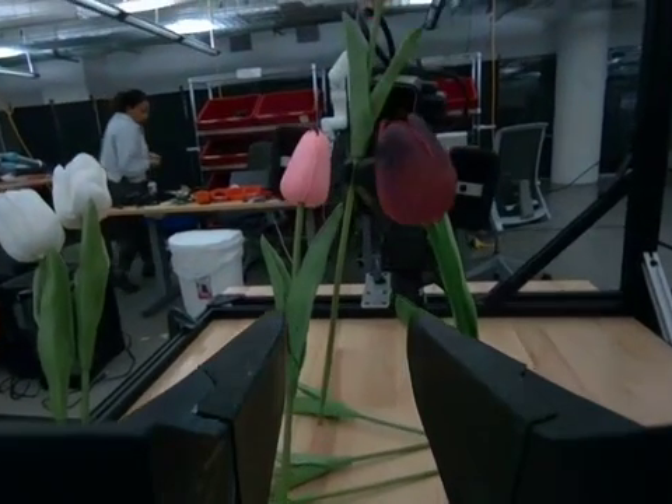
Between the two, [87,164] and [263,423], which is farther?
[87,164]

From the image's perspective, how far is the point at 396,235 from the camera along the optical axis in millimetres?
758

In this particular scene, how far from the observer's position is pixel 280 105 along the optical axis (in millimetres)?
3918

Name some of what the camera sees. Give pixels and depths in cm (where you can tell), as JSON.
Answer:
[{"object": "maroon tulip", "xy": [413, 171], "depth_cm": 18.1}, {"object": "person", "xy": [125, 140]}]

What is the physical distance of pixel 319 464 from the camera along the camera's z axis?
0.451 m

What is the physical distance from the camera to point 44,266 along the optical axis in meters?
0.258

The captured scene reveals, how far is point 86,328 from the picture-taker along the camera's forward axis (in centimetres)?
26.6

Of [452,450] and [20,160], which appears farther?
[20,160]

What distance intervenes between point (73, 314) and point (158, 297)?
11.082 feet

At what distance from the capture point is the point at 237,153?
3834mm

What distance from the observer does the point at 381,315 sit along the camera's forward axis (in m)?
0.813

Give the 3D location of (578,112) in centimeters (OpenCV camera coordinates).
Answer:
(261.8, -150.5, 501.4)

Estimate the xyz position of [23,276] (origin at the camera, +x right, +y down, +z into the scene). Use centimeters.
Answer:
(-174.3, 13.6, 241.6)

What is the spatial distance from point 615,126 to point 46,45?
20.298 ft

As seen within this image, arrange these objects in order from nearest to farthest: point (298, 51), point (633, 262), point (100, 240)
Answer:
point (100, 240), point (633, 262), point (298, 51)

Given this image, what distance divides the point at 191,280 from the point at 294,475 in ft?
7.760

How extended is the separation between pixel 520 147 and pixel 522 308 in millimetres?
2517

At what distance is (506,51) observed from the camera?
494.0 cm
